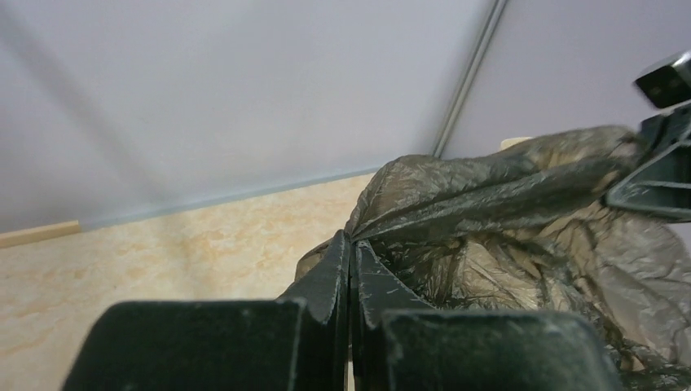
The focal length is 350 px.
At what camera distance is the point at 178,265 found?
0.567m

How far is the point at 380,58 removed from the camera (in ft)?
2.485

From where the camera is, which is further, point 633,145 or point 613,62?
point 613,62

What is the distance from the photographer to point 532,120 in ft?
2.725

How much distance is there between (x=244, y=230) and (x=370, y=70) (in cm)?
42.5

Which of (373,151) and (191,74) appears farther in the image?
(373,151)

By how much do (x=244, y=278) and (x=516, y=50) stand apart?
2.567 ft

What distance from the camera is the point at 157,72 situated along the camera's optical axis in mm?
535

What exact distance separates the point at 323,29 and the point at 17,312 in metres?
0.626

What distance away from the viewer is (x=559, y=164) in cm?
27.4

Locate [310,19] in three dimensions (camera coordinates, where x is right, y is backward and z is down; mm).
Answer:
(-73, -617, -311)

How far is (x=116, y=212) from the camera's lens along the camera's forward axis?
24.50 inches

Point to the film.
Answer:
[505,212]

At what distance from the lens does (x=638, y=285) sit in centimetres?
24.8

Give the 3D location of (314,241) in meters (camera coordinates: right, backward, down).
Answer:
(-0.070, -0.676, 0.088)

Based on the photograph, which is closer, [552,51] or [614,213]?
[614,213]

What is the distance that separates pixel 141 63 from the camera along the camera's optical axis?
0.515m

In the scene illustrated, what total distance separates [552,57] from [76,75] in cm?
88.1
